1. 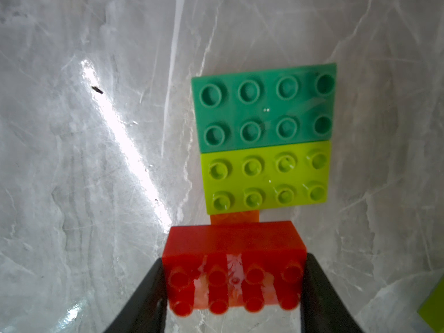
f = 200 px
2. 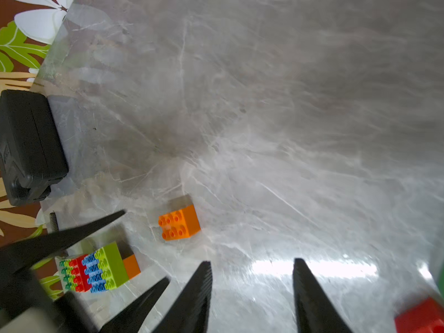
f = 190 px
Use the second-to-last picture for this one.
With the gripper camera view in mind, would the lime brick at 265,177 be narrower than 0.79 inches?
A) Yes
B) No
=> B) No
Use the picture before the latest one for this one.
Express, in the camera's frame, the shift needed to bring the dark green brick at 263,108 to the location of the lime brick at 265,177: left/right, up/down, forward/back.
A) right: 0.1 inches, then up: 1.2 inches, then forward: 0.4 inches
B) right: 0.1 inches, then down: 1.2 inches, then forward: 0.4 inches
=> B) right: 0.1 inches, then down: 1.2 inches, then forward: 0.4 inches
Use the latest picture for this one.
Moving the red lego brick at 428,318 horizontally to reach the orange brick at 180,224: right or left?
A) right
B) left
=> B) left
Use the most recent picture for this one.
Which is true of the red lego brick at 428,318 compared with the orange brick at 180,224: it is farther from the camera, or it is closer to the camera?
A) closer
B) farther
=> A) closer
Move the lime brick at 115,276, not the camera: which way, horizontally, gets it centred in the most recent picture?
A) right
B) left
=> A) right
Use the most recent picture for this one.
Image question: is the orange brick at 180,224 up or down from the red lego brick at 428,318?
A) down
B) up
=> B) up
